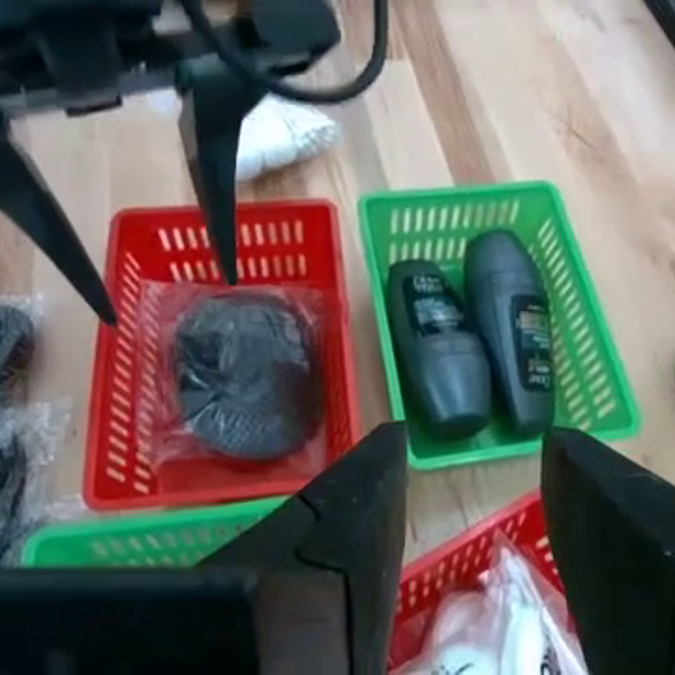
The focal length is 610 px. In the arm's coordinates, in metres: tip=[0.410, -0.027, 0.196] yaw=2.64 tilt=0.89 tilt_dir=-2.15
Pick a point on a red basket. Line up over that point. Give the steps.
Red basket: pixel (289, 244)
Spot straight below the gripper: (396, 597)
Gap right in the image ≈ -0.065 m
Gap up in the image ≈ 0.174 m
Image right, in the arm's axes = (cos(yaw), sin(yaw)) = (cos(2.64), sin(2.64)) = (-0.877, 0.481)
Image up, in the arm's axes = (-sin(yaw), cos(yaw)) = (-0.481, -0.877)
Move = gap right × image right + gap up × image up = -0.065 × (-0.877, 0.481) + 0.174 × (-0.481, -0.877) = (-0.027, -0.184) m
Goal = tip + move = (0.410, -0.027) + (-0.027, -0.184) = (0.383, -0.211) m
Distance to move = √((-0.027)² + (-0.184)²) = 0.186 m
Lined up before the move (within 0.02 m)? 0.186 ≥ 0.02, so no
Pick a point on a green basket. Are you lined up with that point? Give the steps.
Green basket: pixel (422, 224)
Spot straight below the gripper: (396, 597)
Gap right in the image ≈ 0.008 m
Gap up in the image ≈ 0.191 m
Image right, in the arm's axes = (cos(yaw), sin(yaw)) = (cos(2.64), sin(2.64)) = (-0.877, 0.481)
Image up, in the arm's axes = (-sin(yaw), cos(yaw)) = (-0.481, -0.877)
Move = gap right × image right + gap up × image up = 0.008 × (-0.877, 0.481) + 0.191 × (-0.481, -0.877) = (-0.099, -0.164) m
Goal = tip + move = (0.410, -0.027) + (-0.099, -0.164) = (0.311, -0.191) m
Distance to move = √((-0.099)² + (-0.164)²) = 0.192 m
Lined up (within 0.02 m)? 0.192 ≥ 0.02, so no
